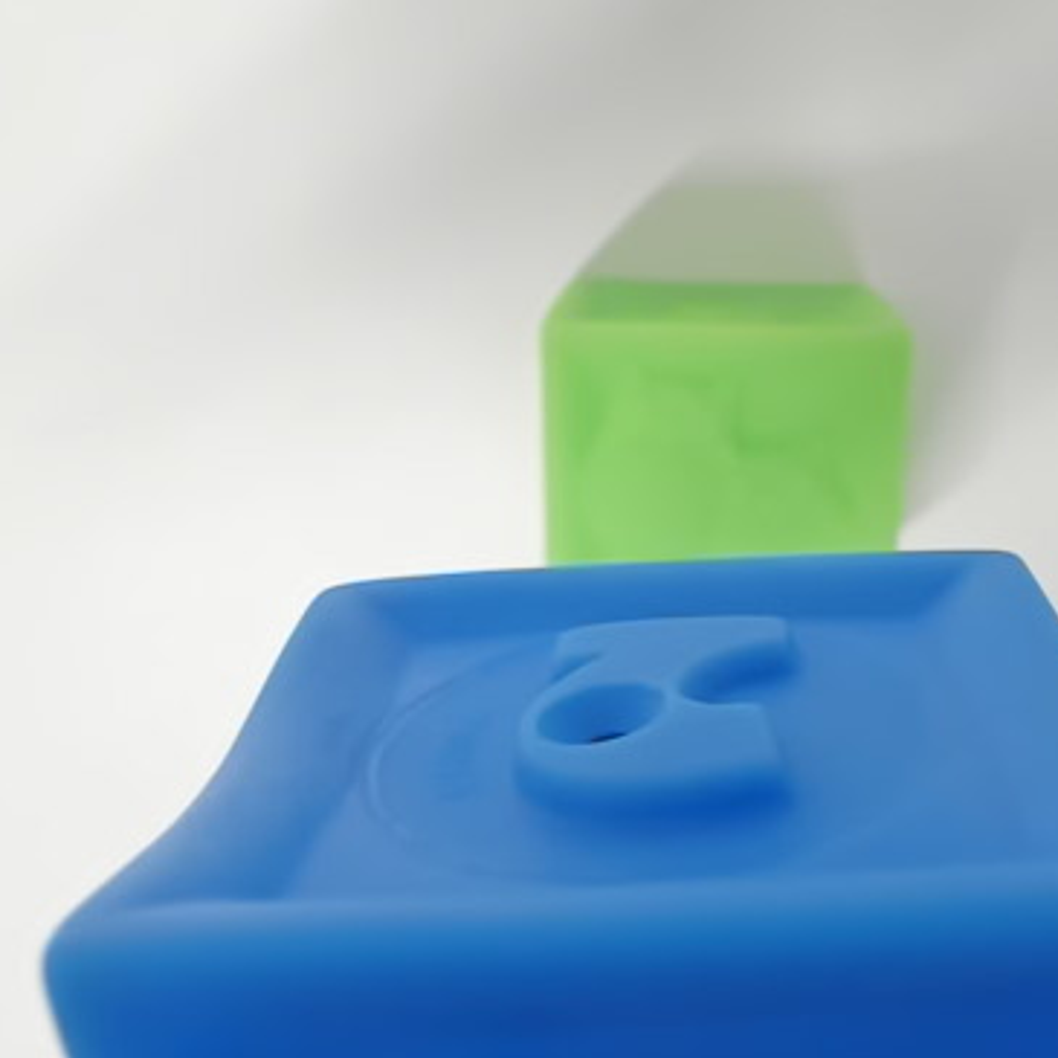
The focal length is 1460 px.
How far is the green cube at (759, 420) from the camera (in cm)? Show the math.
Real span ≈ 5.3 cm
Endpoints: (546, 420), (905, 420)
Span in pixels = 905 - 546 = 359 px
Distance = focal length · real span / span in pixels = 1460 · 5.3 / 359 = 21.6 cm
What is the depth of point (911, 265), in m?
0.262
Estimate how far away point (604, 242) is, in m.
0.261
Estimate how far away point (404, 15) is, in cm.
25.0
